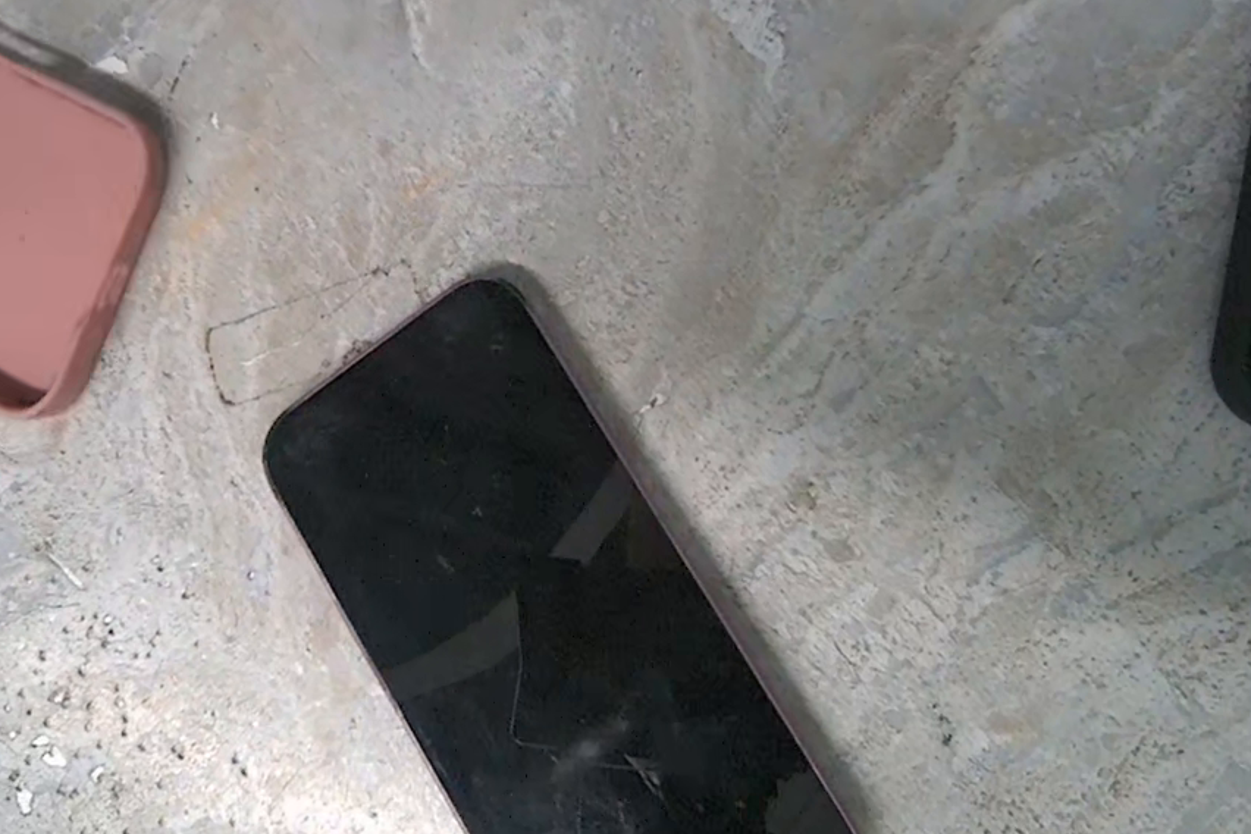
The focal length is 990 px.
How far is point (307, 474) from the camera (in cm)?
22.5
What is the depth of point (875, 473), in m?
0.21
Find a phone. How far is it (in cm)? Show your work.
Location: (558, 654)
Edge pixels: (417, 743), (697, 575)
Size in the image = √((697 − 417)² + (743 − 575)²) = 327 px
Actual size ≈ 7.1 cm
Depth = focal length × actual size / size in the image = 990 × 7.1 / 327 = 21.5 cm
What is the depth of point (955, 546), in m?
0.21
